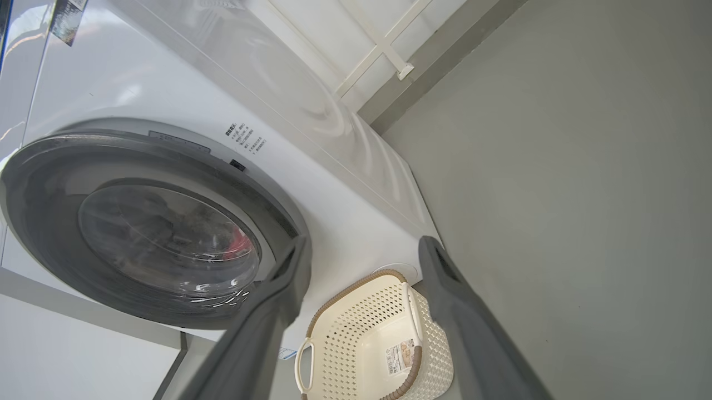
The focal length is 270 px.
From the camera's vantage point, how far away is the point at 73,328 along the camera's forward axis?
144.1cm

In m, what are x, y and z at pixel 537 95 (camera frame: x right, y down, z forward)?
(0.472, -0.331, 0.696)

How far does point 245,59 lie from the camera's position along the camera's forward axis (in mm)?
441

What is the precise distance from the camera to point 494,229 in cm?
59.4

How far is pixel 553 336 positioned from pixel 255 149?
538 mm

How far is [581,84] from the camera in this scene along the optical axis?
614 millimetres

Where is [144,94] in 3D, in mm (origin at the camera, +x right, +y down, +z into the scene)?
(-264, -160, 332)

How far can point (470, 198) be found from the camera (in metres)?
0.689

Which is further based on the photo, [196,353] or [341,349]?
[196,353]

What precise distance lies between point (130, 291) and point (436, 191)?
0.790 metres

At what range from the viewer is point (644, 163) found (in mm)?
441

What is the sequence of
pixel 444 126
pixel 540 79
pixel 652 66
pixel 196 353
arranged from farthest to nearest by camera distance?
1. pixel 196 353
2. pixel 444 126
3. pixel 540 79
4. pixel 652 66

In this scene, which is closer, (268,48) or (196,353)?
(268,48)

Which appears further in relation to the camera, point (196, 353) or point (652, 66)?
point (196, 353)

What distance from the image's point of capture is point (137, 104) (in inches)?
13.33

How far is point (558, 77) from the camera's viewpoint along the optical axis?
0.672m

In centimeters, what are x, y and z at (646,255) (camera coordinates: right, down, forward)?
(42.8, 4.9, 38.3)

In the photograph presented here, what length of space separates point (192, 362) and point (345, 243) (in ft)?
5.185

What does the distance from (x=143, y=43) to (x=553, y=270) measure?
67.3 centimetres

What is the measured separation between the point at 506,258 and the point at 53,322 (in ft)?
7.108

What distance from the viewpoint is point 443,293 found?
0.262 ft

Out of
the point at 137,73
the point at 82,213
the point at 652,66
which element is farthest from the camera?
the point at 652,66

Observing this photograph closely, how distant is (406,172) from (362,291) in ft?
1.371
